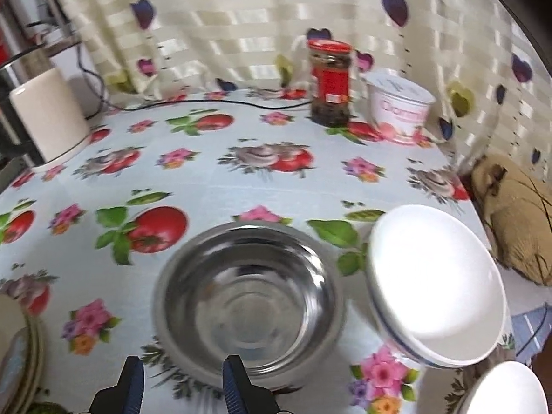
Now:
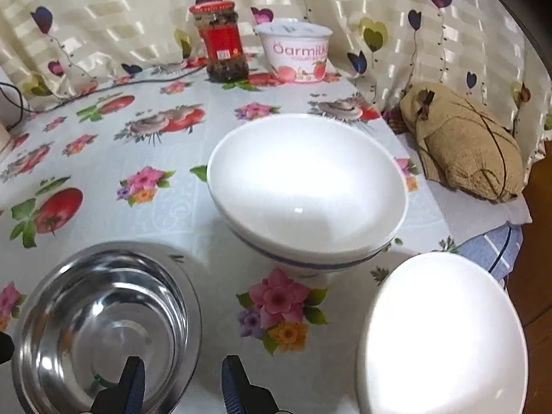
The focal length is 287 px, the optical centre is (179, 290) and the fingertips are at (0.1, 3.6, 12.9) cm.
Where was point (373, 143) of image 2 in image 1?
[481, 246]
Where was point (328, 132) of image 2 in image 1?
[449, 231]
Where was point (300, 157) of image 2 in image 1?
[428, 249]
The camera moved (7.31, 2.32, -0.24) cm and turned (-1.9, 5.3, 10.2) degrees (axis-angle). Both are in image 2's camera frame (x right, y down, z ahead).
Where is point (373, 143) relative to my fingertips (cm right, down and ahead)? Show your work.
Match in image 1: (481, 246)
Lens distortion: too large to triangulate
Depth ~ 12.7 cm
Right of the camera ~ 11.7 cm
Down from the camera ~ -8.9 cm
Offset = (right, down, depth) - fingertips = (11.7, -8.9, 12.7) - (0.1, 3.6, 12.9) = (11.6, -12.5, -0.2) cm
Between the fingers? no
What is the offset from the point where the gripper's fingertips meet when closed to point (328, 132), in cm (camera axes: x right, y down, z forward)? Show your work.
Match in image 1: (449, 231)
Lens distortion: too large to triangulate
Depth ~ 14.4 cm
Right of the camera ~ 9.4 cm
Down from the camera ~ -10.0 cm
Offset = (right, down, depth) - fingertips = (9.4, -10.0, 14.4) - (0.1, 3.6, 12.9) = (9.3, -13.6, 1.5) cm
Between the fingers? no
